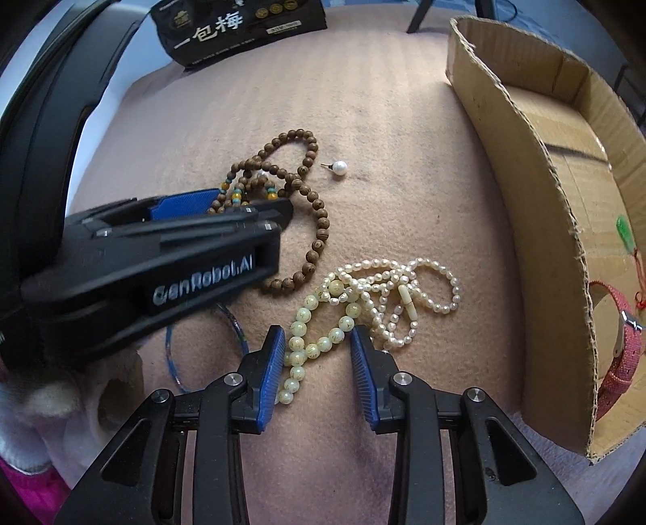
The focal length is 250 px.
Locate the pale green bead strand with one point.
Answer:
(319, 343)

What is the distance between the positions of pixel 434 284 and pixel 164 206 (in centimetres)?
15.9

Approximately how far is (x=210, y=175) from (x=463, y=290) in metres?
0.191

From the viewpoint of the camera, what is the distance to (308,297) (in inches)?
4.95

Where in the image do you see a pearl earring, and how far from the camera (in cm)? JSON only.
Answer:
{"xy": [338, 166], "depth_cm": 14.0}

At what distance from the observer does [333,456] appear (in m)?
0.103

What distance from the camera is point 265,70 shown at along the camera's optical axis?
20.7 centimetres

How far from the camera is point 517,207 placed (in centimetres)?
9.1

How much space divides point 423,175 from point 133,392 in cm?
26.9

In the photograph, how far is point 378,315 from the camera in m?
0.116

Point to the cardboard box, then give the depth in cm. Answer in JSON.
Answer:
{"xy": [525, 210], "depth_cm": 8.1}

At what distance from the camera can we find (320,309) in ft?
0.413

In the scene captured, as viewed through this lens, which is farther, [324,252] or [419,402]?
[324,252]

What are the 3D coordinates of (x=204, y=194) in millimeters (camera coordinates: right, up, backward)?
(-77, 51, -152)

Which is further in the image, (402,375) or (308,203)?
(308,203)

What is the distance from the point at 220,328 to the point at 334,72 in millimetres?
232

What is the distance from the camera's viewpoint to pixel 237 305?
0.139 metres

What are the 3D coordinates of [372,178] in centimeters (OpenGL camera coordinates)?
(3.3, 5.3, -13.8)

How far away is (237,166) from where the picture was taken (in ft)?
0.524

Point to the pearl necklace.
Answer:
(404,291)
